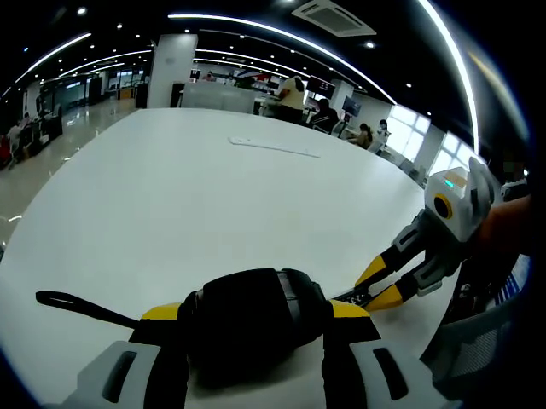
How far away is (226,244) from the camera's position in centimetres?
19.7

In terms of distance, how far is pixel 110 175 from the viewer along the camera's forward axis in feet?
0.749

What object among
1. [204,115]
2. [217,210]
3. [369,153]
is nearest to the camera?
[217,210]

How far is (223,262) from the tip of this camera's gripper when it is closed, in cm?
7.6

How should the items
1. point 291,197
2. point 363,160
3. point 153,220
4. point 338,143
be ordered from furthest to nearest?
point 338,143 > point 363,160 > point 291,197 > point 153,220

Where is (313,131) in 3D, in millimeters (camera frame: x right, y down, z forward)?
(319, -539, 1023)

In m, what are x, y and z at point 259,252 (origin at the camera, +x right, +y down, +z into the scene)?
(-0.004, 0.040, 0.200)

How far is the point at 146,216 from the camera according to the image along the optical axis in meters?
0.191

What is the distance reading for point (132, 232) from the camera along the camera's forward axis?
0.168 meters

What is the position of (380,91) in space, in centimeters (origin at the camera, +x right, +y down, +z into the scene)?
(417.1, -443.6, 420.3)

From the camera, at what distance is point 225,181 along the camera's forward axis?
29.6 centimetres

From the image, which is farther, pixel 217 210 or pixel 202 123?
pixel 202 123

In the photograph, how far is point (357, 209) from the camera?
35.2cm

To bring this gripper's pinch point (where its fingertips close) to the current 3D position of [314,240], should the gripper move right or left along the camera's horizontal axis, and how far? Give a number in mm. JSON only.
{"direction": "right", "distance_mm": 66}

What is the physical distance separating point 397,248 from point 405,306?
102mm

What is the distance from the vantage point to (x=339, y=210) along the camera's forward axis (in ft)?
1.058

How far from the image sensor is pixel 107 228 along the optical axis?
0.157 m

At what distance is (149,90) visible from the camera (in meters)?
3.437

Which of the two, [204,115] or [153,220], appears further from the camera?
[204,115]

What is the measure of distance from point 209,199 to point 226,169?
10.3 centimetres

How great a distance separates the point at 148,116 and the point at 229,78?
6.101 m

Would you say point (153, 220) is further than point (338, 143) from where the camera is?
No

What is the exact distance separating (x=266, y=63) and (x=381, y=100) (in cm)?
454.8

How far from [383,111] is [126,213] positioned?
7.592m

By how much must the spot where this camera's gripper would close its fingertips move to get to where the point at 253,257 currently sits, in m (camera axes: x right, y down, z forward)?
(-0.013, -0.014, 0.077)

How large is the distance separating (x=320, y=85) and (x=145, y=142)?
5.281 metres

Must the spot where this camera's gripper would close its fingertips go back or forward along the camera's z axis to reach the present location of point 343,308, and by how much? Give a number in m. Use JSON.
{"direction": "back", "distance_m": 0.029}
